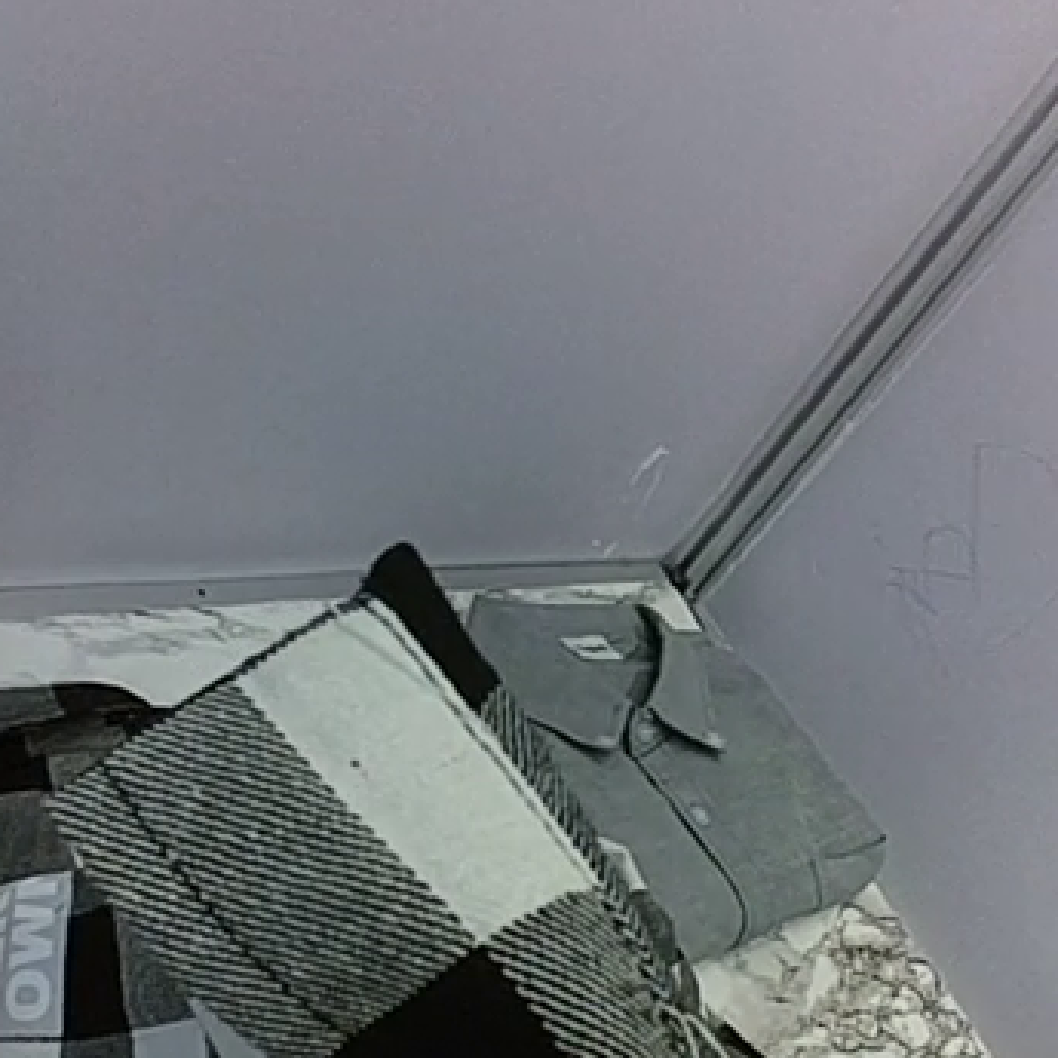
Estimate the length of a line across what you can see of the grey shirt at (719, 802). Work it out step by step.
True span ~ 22.4 cm
Opposite edges: (582, 606), (797, 912)
Span in the image = sqrt((797 - 582)**2 + (912 - 606)**2) = 374 px
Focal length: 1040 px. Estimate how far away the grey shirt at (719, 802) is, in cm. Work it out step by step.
Depth = focal length * true span / span in the image = 1040 * 22.4 / 374 = 62.3 cm
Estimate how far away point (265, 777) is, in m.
0.093
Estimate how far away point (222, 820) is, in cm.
9.1
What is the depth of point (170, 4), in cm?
29.1
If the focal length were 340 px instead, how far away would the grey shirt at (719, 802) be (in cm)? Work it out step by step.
Depth = focal length * true span / span in the image = 340 * 22.4 / 374 = 20.4 cm
